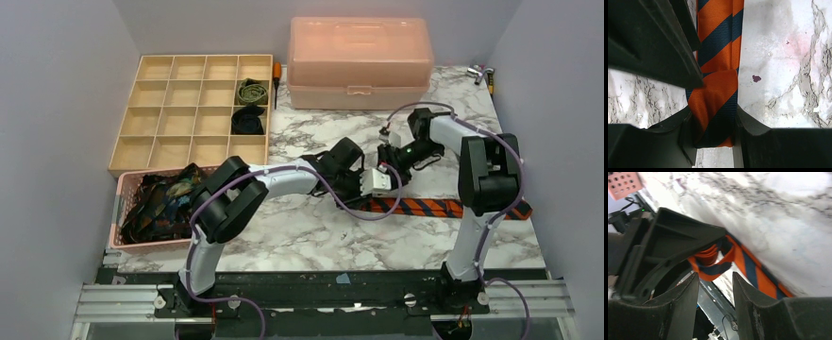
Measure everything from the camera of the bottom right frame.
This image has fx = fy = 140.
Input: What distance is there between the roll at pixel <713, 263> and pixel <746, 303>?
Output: About 107 mm
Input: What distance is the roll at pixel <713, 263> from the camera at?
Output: About 172 mm
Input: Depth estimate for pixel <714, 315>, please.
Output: About 594 mm
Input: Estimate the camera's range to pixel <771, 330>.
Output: About 43 mm
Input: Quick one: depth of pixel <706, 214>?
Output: About 195 mm
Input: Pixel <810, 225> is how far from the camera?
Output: About 93 mm
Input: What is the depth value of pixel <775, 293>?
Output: About 151 mm
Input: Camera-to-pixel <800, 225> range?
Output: About 99 mm
